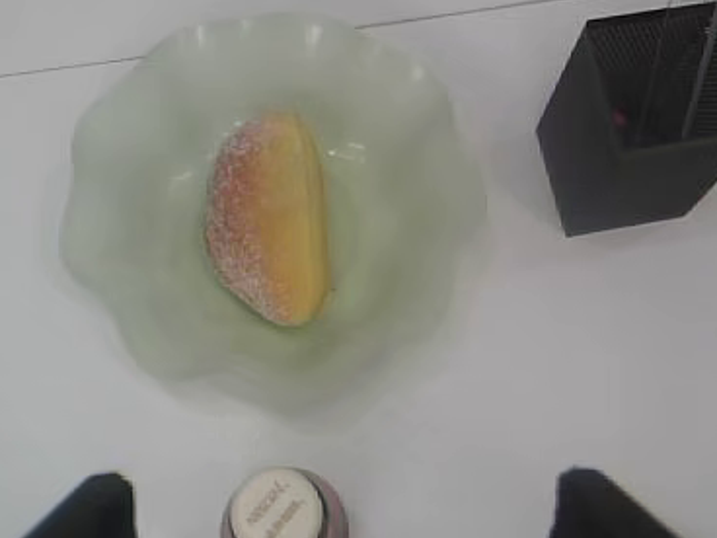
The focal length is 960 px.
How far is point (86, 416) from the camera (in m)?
0.52
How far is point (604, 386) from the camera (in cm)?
52.0
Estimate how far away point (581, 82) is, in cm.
48.4
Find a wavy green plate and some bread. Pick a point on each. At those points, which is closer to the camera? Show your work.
Wavy green plate: pixel (404, 184), depth ≈ 53.8 cm
Bread: pixel (265, 197), depth ≈ 48.4 cm
Comparison: 48.4 < 53.8
Closer: bread
